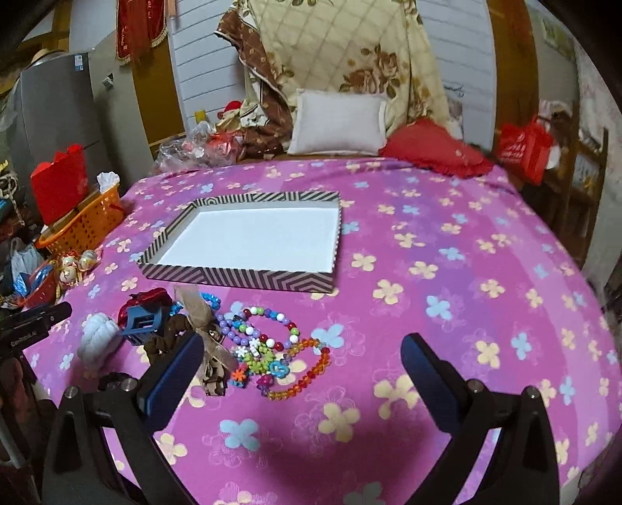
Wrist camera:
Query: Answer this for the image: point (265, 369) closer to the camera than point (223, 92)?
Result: Yes
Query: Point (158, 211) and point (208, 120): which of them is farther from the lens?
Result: point (208, 120)
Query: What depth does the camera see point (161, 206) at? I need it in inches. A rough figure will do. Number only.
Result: 24
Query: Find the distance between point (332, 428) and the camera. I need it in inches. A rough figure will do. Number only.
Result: 7
